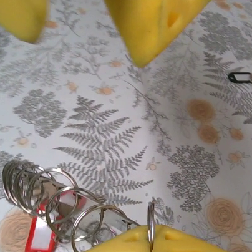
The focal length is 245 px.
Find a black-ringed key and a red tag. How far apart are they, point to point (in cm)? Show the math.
Black-ringed key: pixel (246, 79), depth ≈ 39.0 cm
Red tag: pixel (39, 238), depth ≈ 20.7 cm
Offset across the image ≈ 31.3 cm
Depth offset = 39.0 − 20.7 = 18.3 cm
Total distance = √(offset across the image² + depth offset²) = √(31.3² + 18.3²) = 36.3 cm
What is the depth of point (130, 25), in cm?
9.5
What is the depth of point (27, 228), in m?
0.215
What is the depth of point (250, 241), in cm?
24.2
